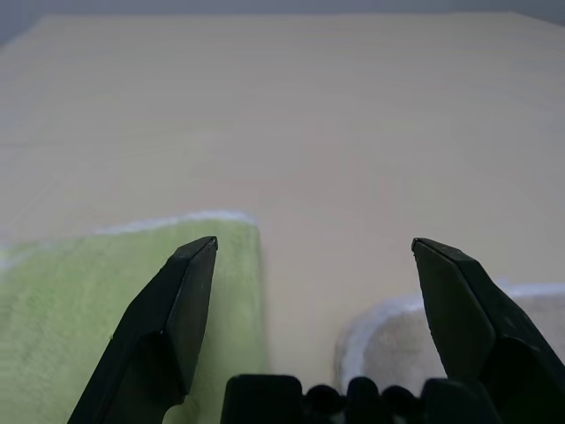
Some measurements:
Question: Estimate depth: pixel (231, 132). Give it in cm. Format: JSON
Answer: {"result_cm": 36.2}

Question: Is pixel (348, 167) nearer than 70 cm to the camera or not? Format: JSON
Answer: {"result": true}

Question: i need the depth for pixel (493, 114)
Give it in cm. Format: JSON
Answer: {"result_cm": 43.3}

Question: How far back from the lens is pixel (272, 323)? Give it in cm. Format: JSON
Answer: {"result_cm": 19.6}

